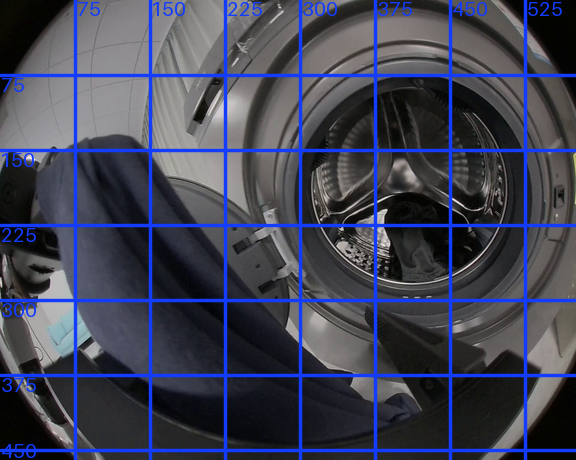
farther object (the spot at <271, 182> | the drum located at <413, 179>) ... the drum located at <413, 179>
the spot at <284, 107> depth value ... 15.9 cm
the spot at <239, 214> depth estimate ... 24.0 cm
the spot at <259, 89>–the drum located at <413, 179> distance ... 38.4 cm
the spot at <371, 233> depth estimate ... 46.4 cm
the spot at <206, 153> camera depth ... 28.3 cm
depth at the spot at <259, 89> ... 15.5 cm
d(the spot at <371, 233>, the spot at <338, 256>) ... 23.9 cm
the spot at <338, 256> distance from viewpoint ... 29.7 cm
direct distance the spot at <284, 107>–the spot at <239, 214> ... 16.5 cm
